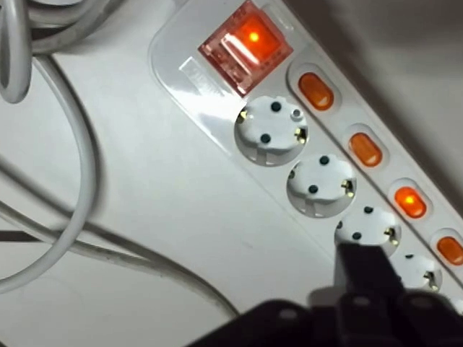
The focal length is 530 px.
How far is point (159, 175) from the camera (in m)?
0.333
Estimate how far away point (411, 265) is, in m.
0.319
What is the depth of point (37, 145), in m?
0.324
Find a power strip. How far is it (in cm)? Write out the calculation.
Pixel: (250, 76)
Endpoints: (287, 212), (388, 129)
Apparent size = √((388 − 287)² + (212 − 129)²) = 131 px
Real size ≈ 7.1 cm
Depth = focal length × real size / apparent size = 530 × 7.1 / 131 = 28.7 cm
